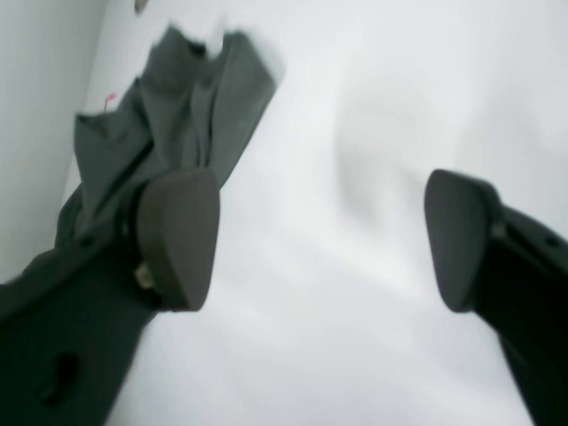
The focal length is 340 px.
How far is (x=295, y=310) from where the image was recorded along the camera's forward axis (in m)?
0.221

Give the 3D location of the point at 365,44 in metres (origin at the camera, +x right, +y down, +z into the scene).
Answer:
(0.051, -0.106, 0.208)

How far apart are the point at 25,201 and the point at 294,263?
0.653 meters

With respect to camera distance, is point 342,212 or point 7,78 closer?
point 342,212

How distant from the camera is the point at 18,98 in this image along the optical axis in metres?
0.630

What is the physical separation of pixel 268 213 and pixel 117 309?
0.182 meters

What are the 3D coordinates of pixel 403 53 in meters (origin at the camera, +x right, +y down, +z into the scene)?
(0.069, -0.092, 0.187)

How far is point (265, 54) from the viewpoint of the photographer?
0.284 meters

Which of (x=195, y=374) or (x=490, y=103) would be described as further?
(x=195, y=374)

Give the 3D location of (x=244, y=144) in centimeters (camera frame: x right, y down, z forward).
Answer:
(-3.3, -5.8, 29.0)

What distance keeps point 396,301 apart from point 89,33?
75.7 centimetres

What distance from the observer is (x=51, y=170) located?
67.7 centimetres

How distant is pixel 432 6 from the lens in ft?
0.579

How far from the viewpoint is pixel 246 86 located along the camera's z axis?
0.294 m

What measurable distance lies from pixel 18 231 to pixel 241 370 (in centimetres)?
63.3

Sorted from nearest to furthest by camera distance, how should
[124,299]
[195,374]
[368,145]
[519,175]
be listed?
1. [124,299]
2. [519,175]
3. [368,145]
4. [195,374]

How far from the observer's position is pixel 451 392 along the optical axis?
0.480ft

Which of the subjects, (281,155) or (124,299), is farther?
(281,155)

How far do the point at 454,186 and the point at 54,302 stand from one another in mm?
86

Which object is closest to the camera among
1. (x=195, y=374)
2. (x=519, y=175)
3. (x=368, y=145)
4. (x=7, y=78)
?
(x=519, y=175)

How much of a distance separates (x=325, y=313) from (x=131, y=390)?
0.274 meters

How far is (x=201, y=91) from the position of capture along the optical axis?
0.348 meters

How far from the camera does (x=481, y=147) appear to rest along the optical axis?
0.490 ft
